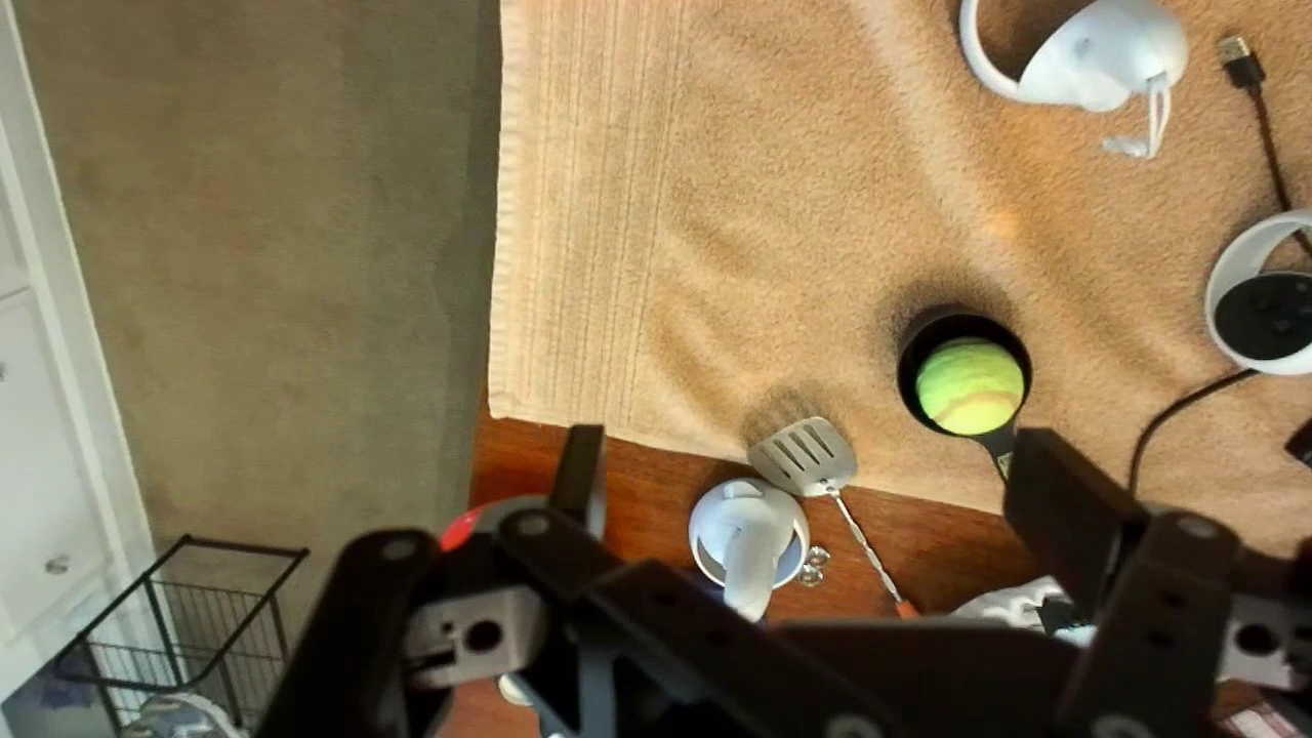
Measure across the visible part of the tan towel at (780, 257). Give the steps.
Actual size ≈ 45.9 cm
Opposite edges: (496, 257), (1216, 257)
Apparent size = 1216 - 496 = 720 px
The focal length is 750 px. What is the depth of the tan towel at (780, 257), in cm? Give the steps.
Depth = focal length * actual size / apparent size = 750 * 45.9 / 720 = 47.8 cm
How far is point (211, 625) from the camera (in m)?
1.857
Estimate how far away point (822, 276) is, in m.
0.500
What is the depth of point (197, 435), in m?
1.608
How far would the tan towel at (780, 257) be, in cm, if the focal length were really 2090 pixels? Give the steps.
Depth = focal length * actual size / apparent size = 2090 * 45.9 / 720 = 133.2 cm
